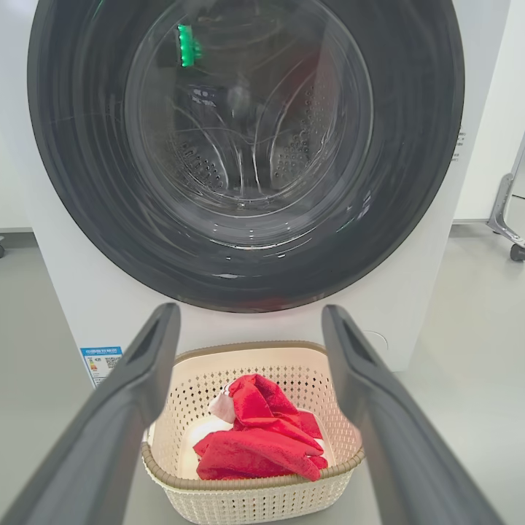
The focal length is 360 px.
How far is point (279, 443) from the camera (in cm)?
37.1
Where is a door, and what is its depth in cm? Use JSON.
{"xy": [243, 146], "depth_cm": 47.1}
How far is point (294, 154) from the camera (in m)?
0.474
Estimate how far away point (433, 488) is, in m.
0.055
